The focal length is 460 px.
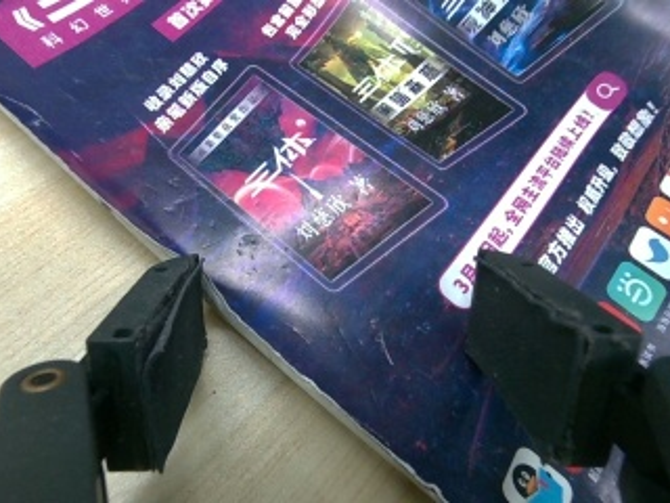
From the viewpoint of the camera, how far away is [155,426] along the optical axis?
6.6cm

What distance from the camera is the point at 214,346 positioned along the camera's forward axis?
0.11 meters

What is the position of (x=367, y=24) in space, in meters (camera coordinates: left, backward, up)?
(-0.011, -0.159, 0.079)

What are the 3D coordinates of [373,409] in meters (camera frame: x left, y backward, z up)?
(-0.009, -0.109, -0.038)

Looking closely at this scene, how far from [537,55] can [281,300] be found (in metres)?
0.14

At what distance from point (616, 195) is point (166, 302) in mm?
142

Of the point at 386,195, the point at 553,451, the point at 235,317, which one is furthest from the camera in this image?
the point at 386,195

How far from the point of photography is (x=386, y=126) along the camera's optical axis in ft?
0.44

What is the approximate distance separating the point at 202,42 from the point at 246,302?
93 mm

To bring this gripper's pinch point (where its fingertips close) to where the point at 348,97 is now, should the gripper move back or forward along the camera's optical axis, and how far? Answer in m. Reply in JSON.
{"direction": "forward", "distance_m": 0.025}

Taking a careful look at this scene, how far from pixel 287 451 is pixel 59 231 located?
0.09 metres

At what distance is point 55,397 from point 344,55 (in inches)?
5.24

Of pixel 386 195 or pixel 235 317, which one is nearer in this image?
pixel 235 317

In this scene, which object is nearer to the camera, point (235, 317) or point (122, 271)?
point (235, 317)

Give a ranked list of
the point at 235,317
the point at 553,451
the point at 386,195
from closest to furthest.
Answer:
1. the point at 553,451
2. the point at 235,317
3. the point at 386,195

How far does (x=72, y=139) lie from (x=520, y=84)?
14.2cm

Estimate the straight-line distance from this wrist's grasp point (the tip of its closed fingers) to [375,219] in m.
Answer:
0.02

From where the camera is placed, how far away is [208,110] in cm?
13.4

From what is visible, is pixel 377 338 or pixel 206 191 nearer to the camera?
pixel 377 338

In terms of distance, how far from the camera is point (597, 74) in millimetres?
170

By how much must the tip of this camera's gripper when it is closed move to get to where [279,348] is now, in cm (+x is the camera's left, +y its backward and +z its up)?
(1.5, 0.4, -1.6)

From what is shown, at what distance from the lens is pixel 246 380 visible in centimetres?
11.7

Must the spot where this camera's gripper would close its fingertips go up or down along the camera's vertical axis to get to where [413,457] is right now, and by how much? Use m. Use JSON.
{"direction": "down", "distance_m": 0.039}

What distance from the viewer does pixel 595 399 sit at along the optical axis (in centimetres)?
6.8

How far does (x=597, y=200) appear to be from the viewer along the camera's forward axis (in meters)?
0.15

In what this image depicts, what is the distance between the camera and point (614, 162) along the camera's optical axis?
0.15 metres

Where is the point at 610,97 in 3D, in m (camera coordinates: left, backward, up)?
(-0.096, -0.166, 0.054)
